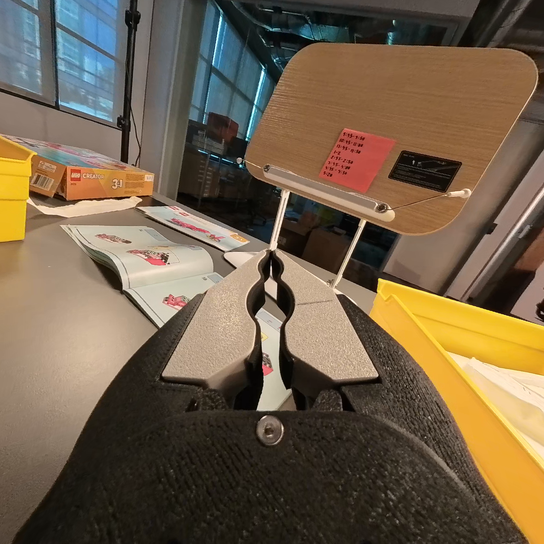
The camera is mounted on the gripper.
> For this image, is the camera closer to the wooden-backed book stand at (397, 118) or not, when compared with the grey table at (59, 338)? Write 1 for yes and 0 for no.
0
> What depth would a depth sensor at the camera report for the open instruction booklet at (141, 262)?
about 269 mm
> the depth at the cardboard toy box at (88, 179)?
about 437 mm
> From where this photo was taken, how far away is the pink note at (356, 160)?
about 328 mm
> point (254, 89) further than 2400 mm from cam
Write 1 for yes and 0 for no.
1
